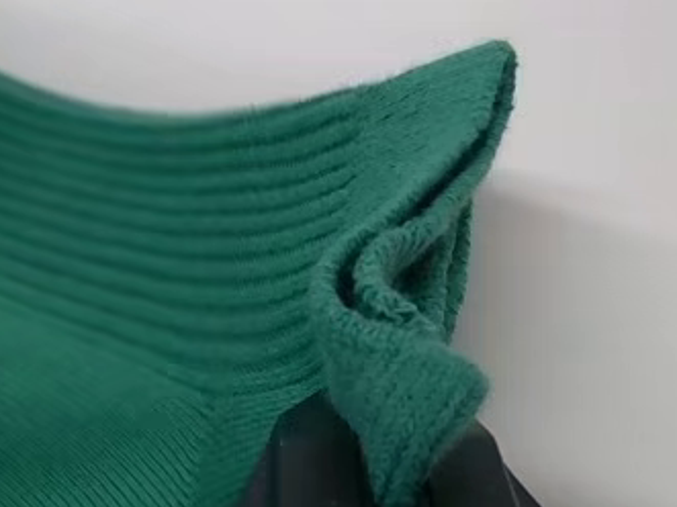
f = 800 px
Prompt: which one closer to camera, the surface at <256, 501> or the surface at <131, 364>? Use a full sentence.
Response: Weighing the surface at <256, 501> against the surface at <131, 364> for camera distance, the nearer is the surface at <256, 501>.

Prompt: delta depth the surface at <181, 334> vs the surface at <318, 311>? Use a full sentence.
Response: The front-to-back separation from the surface at <318, 311> back to the surface at <181, 334> is 39 mm.

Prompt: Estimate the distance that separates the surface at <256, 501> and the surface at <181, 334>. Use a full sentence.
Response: As the crow flies, the surface at <256, 501> to the surface at <181, 334> is 52 mm.

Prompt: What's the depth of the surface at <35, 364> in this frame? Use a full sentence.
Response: In camera coordinates, the surface at <35, 364> has a depth of 113 mm.

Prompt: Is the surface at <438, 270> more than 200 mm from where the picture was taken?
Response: Nope

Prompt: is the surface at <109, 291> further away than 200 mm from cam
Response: Nope

